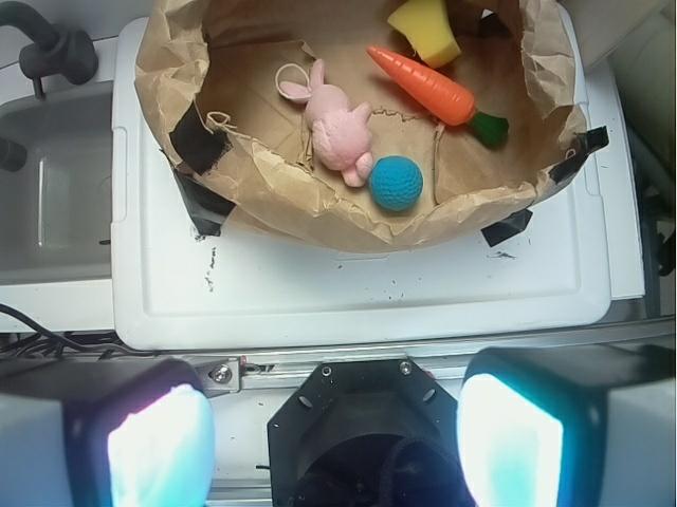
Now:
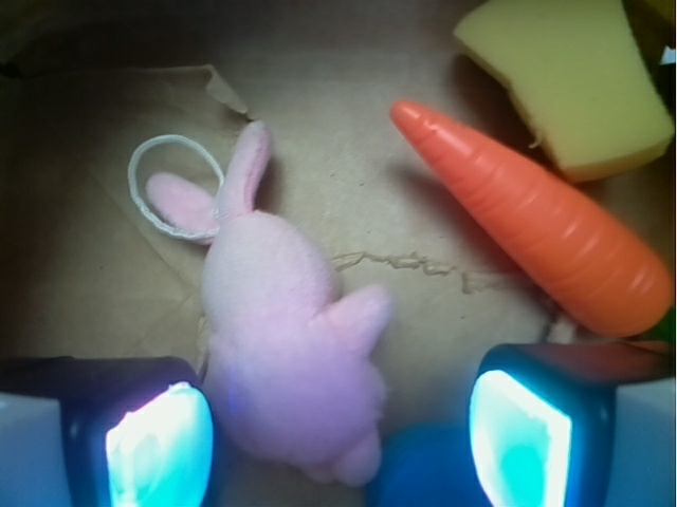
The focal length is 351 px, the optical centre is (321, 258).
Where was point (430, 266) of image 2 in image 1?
[387, 112]
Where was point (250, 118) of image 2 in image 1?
[315, 58]
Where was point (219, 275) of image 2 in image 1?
[315, 103]
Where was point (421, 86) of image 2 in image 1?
[378, 44]
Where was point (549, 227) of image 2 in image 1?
[421, 81]
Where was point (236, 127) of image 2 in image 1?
[309, 63]
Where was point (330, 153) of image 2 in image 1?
[345, 72]
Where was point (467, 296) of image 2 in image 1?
[404, 122]
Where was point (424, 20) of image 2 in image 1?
[377, 18]
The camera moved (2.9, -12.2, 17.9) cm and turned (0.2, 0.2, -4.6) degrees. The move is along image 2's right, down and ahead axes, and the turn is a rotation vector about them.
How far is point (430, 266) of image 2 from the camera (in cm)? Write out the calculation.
In image 1: (387, 112)
Lens distortion: small
With the camera's turn undone = (387, 112) rotated by (-0.2, -0.2, 4.6) degrees = (397, 119)
Parallax in y = 119 - 266 = -147 px
Pixels from centre = 119 - 258 = -139 px
Depth = (focal length * move down - pixels from centre * move ahead) / parallax = (351 * (-12.2) - (-139) * 17.9) / (-147) = (-4282.2 - (-2488.1)) / (-147) = -1794.1 / (-147) = 12.2 cm
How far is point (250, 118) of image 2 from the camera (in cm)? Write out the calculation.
In image 1: (315, 58)
Lens distortion: small
With the camera's turn undone = (315, 58) rotated by (-0.2, -0.2, 4.6) degrees = (330, 60)
Parallax in x = 330 - 250 = 80 px
Pixels from centre = 330 - 321 = 9 px
Depth = (focal length * move right - pixels from centre * move ahead) / parallax = (351 * 2.9 - 9 * 17.9) / 80 = (1017.9 - 161.1) / 80 = 856.8 / 80 = 10.7 cm
